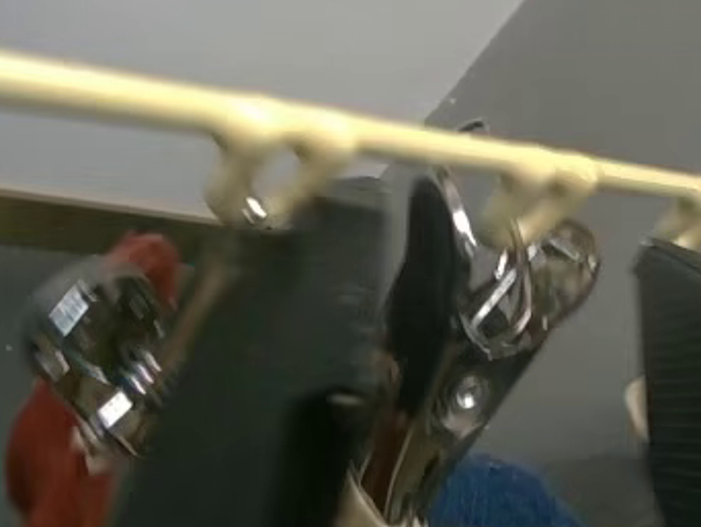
From the viewpoint of this photo, the small metal clip near <476, 333> is 9.3 cm away.
The distance of the small metal clip near <476, 333> from the surface at <435, 382> is about 0.8 cm.
As for the surface at <275, 11> and the surface at <361, 255>, the farther away is the surface at <275, 11>.
Looking at the surface at <349, 419> and the surface at <435, 382>, what sits nearer the lens is the surface at <349, 419>.
Along the camera's viewing axis, the surface at <140, 93> is 8.2 cm out.
The distance from the camera to the surface at <359, 152> is 8.4 cm.
The distance separating the surface at <548, 288> and the surface at <361, 255> is roughly 3.2 cm.
